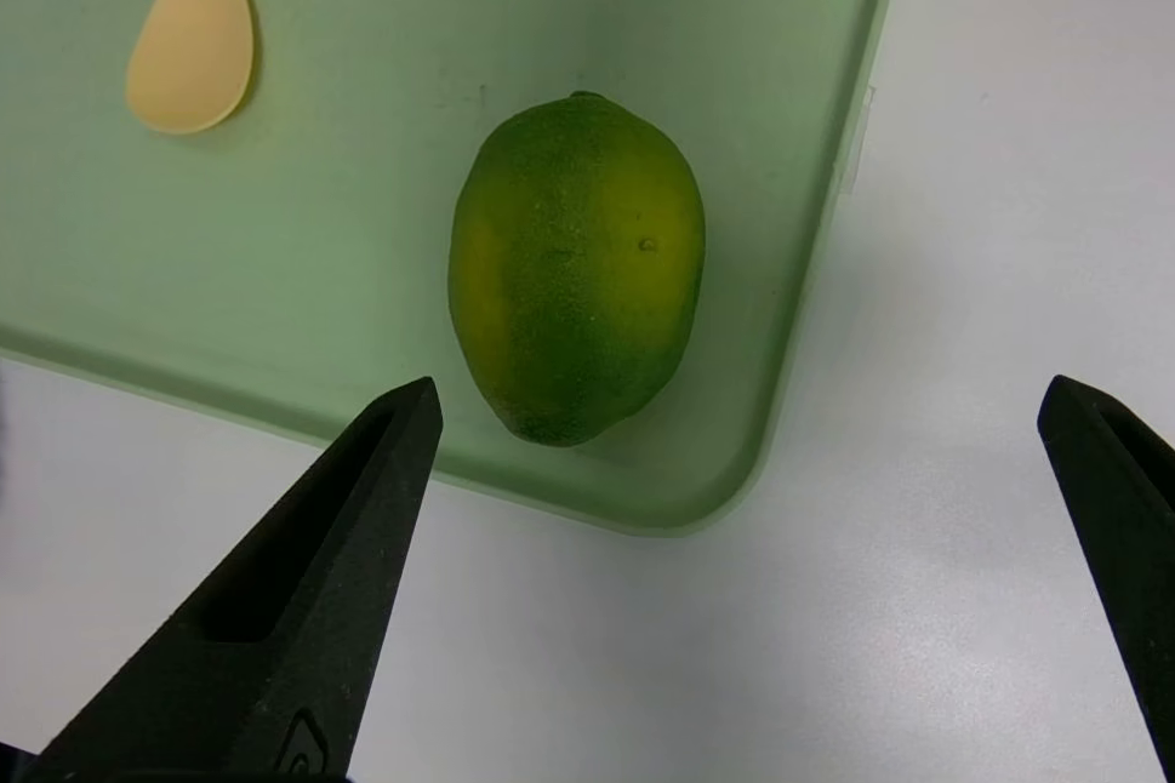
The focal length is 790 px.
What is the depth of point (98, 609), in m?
0.270
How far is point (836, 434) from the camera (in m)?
0.229
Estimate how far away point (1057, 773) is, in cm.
22.9
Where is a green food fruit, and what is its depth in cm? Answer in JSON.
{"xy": [580, 221], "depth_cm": 16.9}
